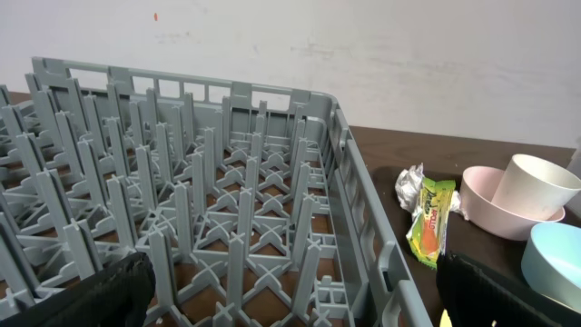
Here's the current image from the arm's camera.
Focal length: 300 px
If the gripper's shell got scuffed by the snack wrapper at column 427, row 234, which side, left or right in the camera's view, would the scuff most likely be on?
Right.
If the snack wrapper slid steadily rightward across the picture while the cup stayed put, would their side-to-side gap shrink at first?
Yes.
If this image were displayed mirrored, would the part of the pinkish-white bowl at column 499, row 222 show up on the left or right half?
Left.
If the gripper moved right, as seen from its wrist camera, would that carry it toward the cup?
Yes.
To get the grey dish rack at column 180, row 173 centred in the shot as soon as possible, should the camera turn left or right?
Left.
